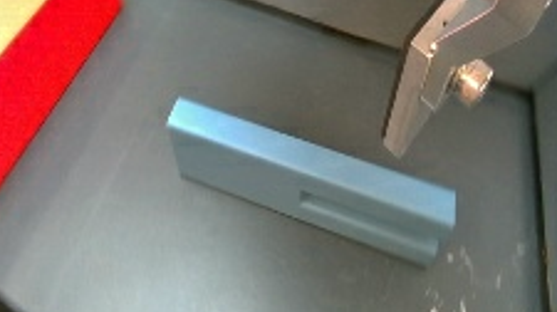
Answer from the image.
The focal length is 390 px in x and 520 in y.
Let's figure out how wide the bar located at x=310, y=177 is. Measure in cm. 3.9 centimeters
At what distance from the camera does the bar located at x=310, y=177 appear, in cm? 19.5 centimeters
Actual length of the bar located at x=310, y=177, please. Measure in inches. 5.8 inches
